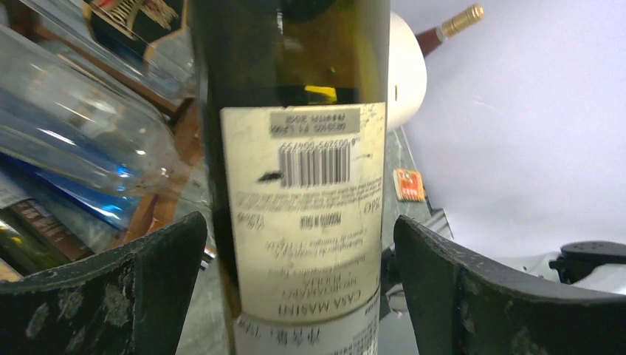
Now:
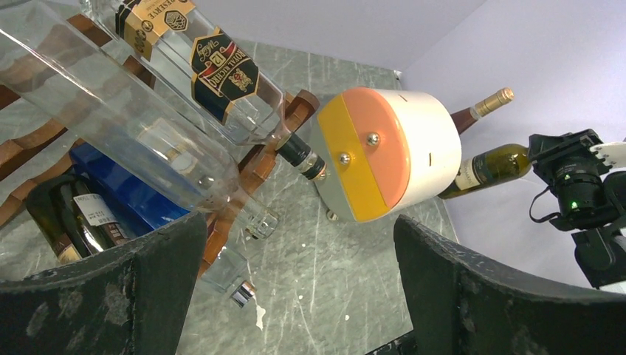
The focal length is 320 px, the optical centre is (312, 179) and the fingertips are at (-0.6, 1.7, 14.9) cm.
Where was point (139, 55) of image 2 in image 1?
out of view
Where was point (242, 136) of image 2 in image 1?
[171, 88]
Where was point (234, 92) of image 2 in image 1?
[152, 31]
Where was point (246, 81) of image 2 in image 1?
[167, 13]
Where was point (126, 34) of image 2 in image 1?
out of view
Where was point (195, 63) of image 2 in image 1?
out of view
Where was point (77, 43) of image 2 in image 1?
out of view
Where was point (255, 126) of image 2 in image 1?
[188, 76]
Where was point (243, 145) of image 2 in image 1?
[177, 98]
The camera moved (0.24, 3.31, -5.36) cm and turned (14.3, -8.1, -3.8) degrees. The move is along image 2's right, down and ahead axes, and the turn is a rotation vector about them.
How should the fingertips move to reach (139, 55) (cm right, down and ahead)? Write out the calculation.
In image 1: out of view, so can't triangulate
Depth by eye ≈ 29.7 cm
Right of the camera ≈ -16.2 cm
Down from the camera ≈ -11.7 cm
Offset = (right, down, depth) − fingertips = (-16.2, -11.7, 29.7) − (-0.6, 1.7, 14.9) = (-15.6, -13.4, 14.8) cm
Between the fingers? no
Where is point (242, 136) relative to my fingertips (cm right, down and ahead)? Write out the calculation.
In image 1: (171, 88)
Lens distortion: small
With the camera's turn undone = (171, 88) rotated by (-14.3, 8.1, 3.8) degrees = (230, 166)
Parallax in y = 166 − 136 = 30 px
Pixels from centre = 166 − 179 = -13 px
Depth = (focal length × move down − pixels from centre × move ahead) / parallax = (320 × 3.31 − (-13) × (-5.36)) / 30 = (1059.2 − 69.68) / 30 = 989.52 / 30 = 33.0 cm
Right of the camera = (x − centre x) × depth / focal length = (242 − 312) × 33.0 / 320 = -7.2 cm
Down from the camera = (y − centre y) × depth / focal length = (136 − 179) × 33.0 / 320 = -4.4 cm
Offset = (right, down, depth) − fingertips = (-7.2, -4.4, 33.0) − (-0.6, 1.7, 14.9) = (-6.6, -6.1, 18.1) cm
Between the fingers? no
